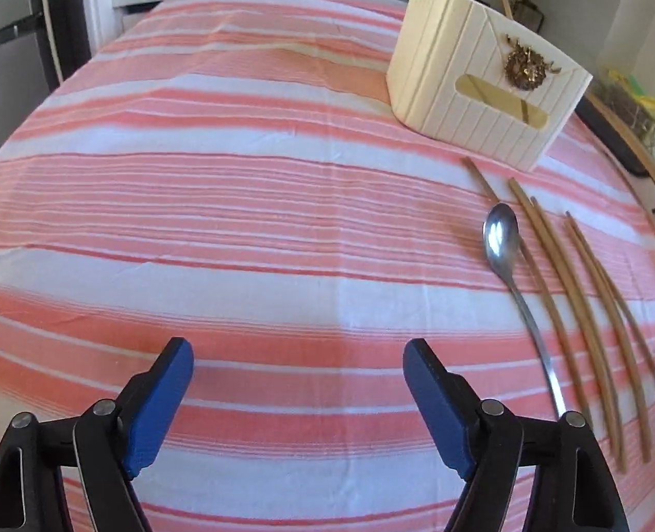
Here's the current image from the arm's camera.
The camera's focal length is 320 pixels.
Query: What depth would a depth sensor at the camera report for the spot at (244, 510) (inches)?
Result: 3.4
Query: Which is the far one, the spot at (132, 236) or the spot at (415, 493)?
Result: spot at (132, 236)
Query: For this image, is the camera closer to the spot at (167, 302) or not, when compared with the spot at (105, 379)? (Y/N)
Result: N.
Query: What's the spatial distance between the spot at (415, 493) and the spot at (244, 510) (inches)?
Result: 2.7
Query: Would you say the spot at (248, 390) sits under 2 inches away from the camera? (Y/N)
Result: N.
